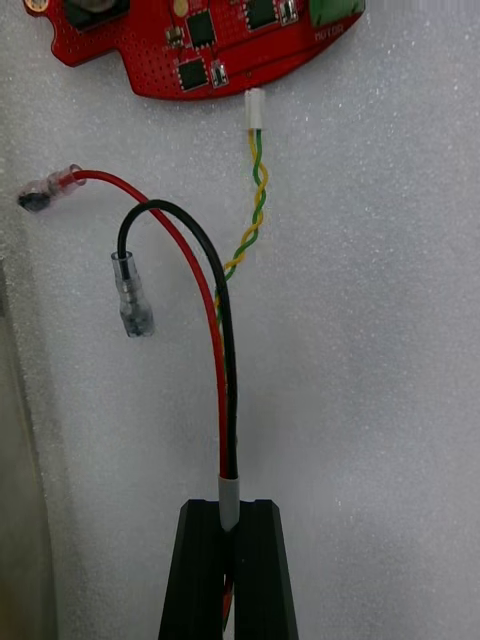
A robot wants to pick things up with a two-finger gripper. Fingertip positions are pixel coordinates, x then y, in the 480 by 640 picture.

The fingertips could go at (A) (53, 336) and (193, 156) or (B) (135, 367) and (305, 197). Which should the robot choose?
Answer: B

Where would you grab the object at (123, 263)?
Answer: [[125, 311], [234, 184]]

